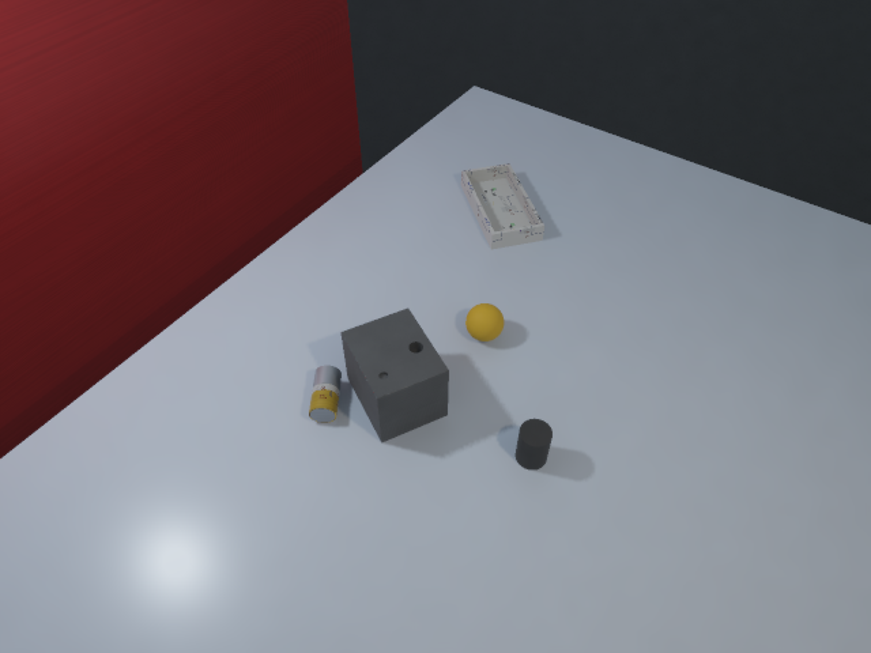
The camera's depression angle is 49°.
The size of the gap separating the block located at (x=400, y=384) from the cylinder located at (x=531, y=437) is 7.3 centimetres.
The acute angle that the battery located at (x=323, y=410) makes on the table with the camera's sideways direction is 90°.
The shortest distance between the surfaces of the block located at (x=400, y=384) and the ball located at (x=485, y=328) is 6.1 centimetres.
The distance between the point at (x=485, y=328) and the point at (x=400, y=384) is 13.5 centimetres.
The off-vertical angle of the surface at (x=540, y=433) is 90°.
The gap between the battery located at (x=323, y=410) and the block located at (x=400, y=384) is 0.6 centimetres.
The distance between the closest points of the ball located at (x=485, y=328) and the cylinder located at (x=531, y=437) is 11.7 centimetres.
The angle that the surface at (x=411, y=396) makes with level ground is 90°.
